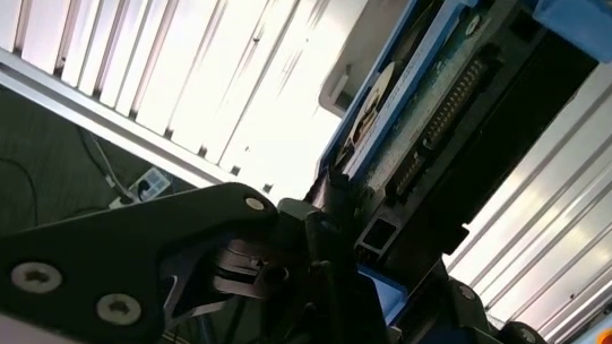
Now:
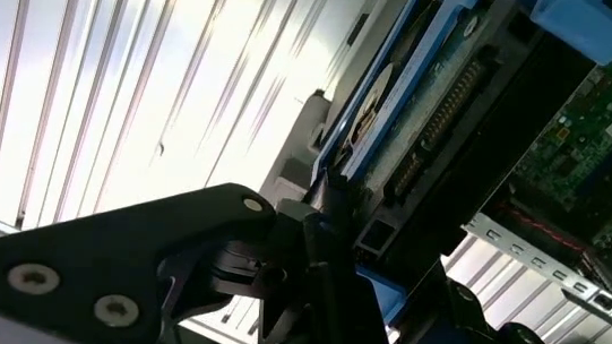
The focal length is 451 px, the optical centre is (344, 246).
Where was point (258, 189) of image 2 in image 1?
[359, 14]
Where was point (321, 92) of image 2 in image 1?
out of view
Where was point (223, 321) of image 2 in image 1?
hidden
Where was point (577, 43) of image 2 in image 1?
on the gripper
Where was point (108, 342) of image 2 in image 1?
on the gripper
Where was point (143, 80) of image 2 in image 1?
out of view
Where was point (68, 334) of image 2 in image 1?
on the gripper
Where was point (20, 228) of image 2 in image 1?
[60, 79]
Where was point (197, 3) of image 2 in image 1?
out of view
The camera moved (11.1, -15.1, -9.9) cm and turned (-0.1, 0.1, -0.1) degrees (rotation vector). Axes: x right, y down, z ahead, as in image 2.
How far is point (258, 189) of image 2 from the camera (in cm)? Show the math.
In image 1: (359, 14)
Lens distortion: small
Without the rotation = (359, 14) rotated by (0.1, -0.1, 0.1) degrees = (359, 13)
Shift in y = 13 - 189 = -176 px
Pixels from centre = 13 - 246 = -233 px
Depth = (focal length * move down - pixels from centre * move ahead) / shift = (451 * (-15.1) - (-233) * (-9.9)) / (-176) = (-6810.1 - 2306.7) / (-176) = -9116.8 / (-176) = 51.8 cm
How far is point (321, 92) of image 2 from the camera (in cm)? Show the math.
In image 1: out of view, so can't triangulate
Estimated depth: about 45.2 cm
